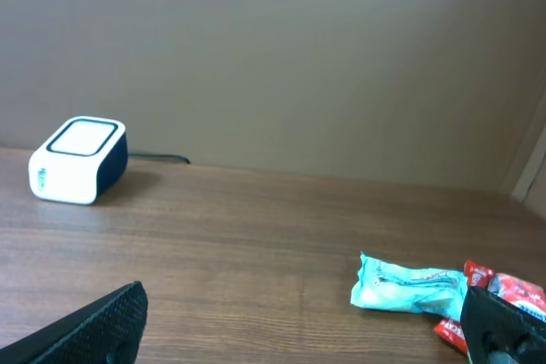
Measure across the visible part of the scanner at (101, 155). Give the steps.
Actual size: about 11.5 cm
Edge pixels: (85, 116), (114, 184)
Size in the image = sqrt((114 - 85)^2 + (184 - 116)^2) = 74 px
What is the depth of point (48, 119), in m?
0.56
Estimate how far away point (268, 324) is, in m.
0.31
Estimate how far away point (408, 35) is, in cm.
55.0
